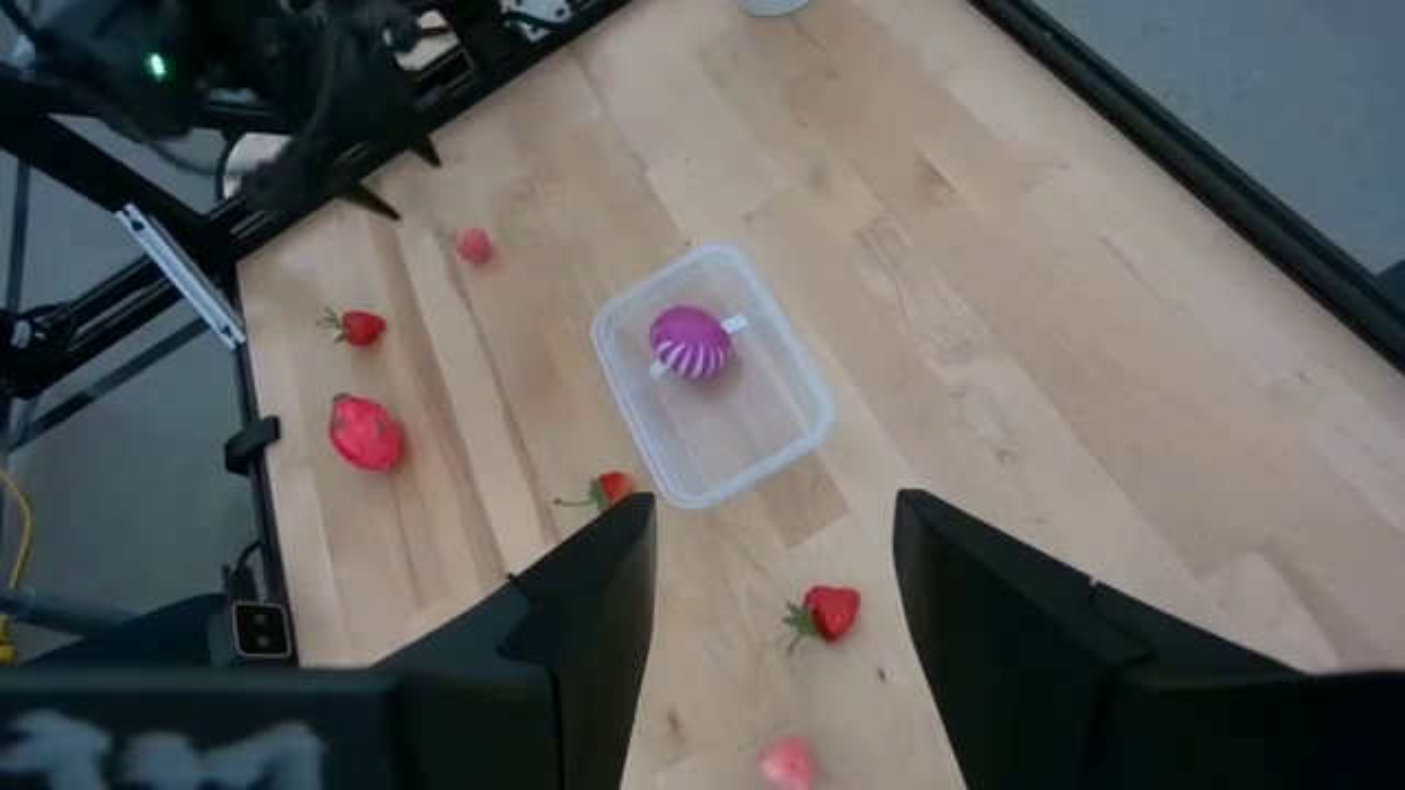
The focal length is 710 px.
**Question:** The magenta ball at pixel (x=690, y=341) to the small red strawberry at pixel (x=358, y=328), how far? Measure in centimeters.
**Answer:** 33.1

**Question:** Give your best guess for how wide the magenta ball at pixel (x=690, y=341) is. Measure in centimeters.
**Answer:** 5.5

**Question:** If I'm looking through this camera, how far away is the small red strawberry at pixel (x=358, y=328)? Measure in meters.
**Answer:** 0.627

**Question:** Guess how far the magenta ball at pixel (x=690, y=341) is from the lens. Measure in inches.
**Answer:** 19.1

